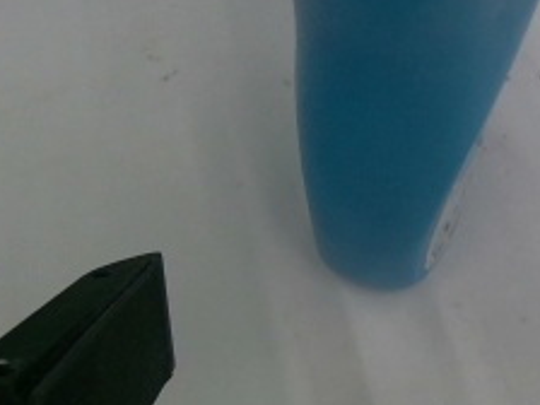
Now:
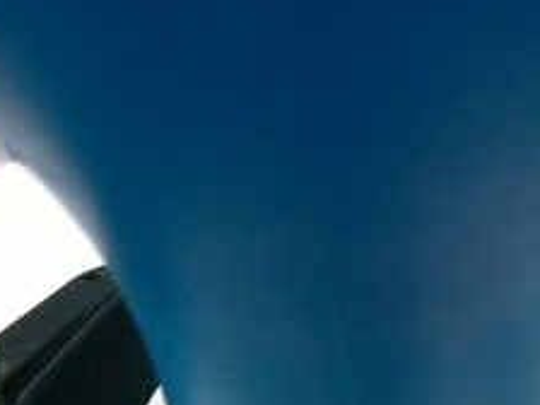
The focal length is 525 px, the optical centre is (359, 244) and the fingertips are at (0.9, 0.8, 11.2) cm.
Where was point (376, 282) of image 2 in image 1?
[407, 24]
